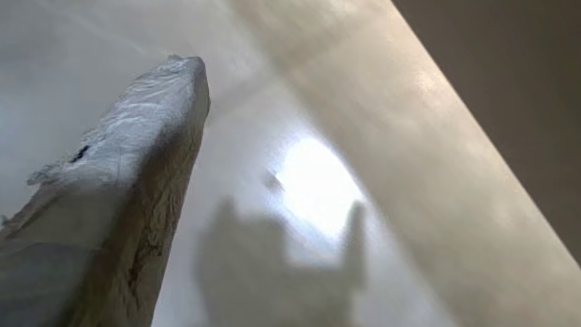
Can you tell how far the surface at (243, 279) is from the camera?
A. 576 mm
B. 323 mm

A. 576 mm

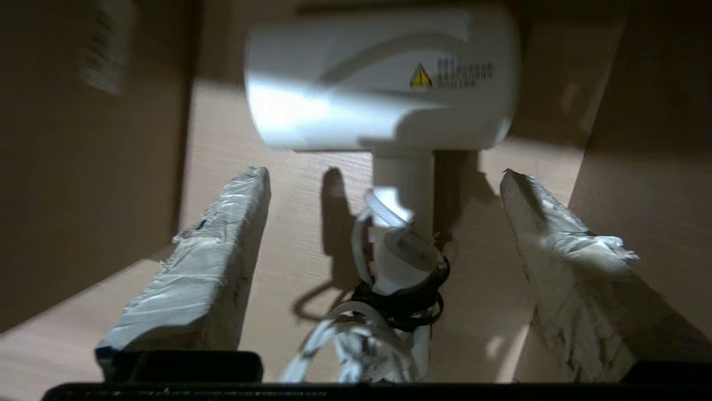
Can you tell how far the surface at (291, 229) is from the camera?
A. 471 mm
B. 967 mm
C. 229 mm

C. 229 mm

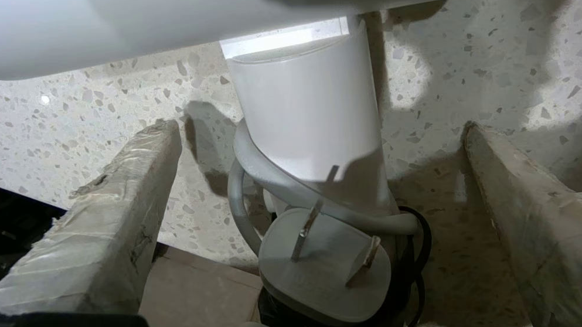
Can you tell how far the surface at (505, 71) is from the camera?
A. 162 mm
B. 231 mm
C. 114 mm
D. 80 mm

C. 114 mm

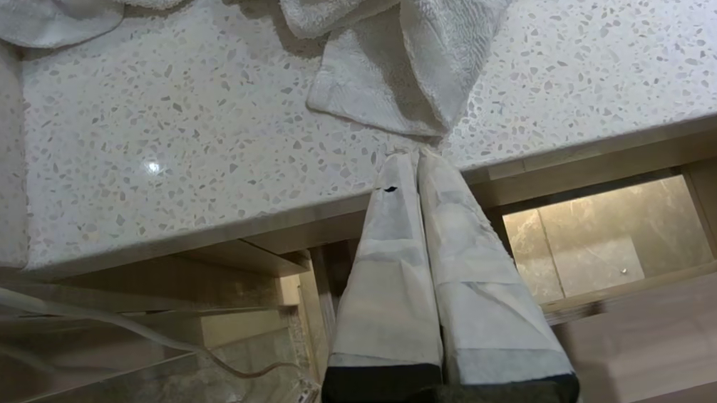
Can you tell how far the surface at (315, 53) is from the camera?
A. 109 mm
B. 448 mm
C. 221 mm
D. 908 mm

C. 221 mm

